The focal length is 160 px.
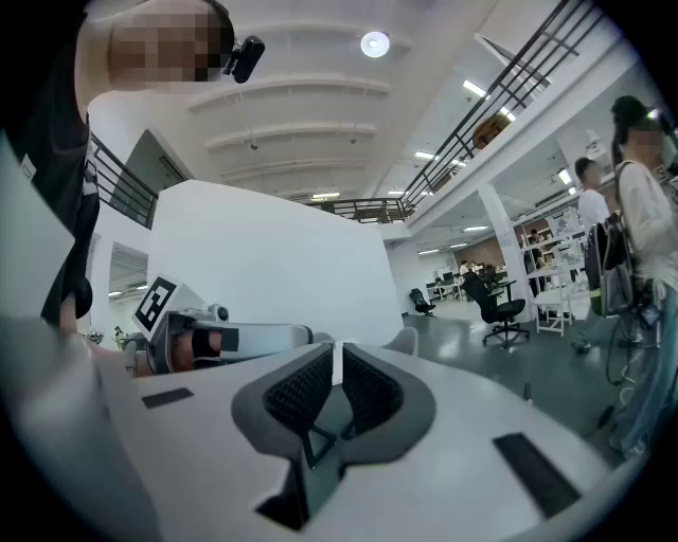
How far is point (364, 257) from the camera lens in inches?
88.81

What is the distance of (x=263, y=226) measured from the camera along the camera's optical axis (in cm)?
205.4

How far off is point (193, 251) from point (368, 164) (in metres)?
6.327

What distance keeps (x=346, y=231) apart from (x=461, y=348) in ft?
7.980

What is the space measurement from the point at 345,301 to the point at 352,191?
665.2 centimetres

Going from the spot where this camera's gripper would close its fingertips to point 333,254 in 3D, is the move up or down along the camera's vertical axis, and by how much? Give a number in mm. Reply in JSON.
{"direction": "up", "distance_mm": 229}

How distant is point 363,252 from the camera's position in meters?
2.272

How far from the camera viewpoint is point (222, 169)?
4397mm

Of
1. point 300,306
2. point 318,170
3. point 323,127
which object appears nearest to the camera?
point 300,306

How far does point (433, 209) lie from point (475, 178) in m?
1.208

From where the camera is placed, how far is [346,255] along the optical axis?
2196 mm

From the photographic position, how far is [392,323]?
2126 mm

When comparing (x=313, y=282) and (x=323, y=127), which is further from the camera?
(x=323, y=127)

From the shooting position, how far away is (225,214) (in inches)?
78.58

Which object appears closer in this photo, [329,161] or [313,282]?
[313,282]

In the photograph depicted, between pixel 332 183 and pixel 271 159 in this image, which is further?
pixel 332 183

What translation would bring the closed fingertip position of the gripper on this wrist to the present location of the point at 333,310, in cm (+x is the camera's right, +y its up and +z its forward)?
(-6.0, -49.6, 187.2)

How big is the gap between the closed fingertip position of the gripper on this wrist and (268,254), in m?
2.096

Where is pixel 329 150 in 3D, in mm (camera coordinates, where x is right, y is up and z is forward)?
(-297, 4115, 4880)

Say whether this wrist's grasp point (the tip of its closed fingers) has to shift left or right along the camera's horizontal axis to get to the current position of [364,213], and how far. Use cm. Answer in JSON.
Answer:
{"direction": "right", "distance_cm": 78.9}

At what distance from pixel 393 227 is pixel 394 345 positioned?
11.992 feet

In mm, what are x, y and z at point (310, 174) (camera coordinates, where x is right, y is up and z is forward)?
(-1100, 3743, 5803)

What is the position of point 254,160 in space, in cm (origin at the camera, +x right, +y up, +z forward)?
(-288.2, 370.0, 451.8)

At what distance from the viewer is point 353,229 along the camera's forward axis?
2329mm

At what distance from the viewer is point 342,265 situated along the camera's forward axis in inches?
84.61

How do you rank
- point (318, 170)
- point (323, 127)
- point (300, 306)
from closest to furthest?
1. point (300, 306)
2. point (323, 127)
3. point (318, 170)

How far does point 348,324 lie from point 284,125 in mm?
5552
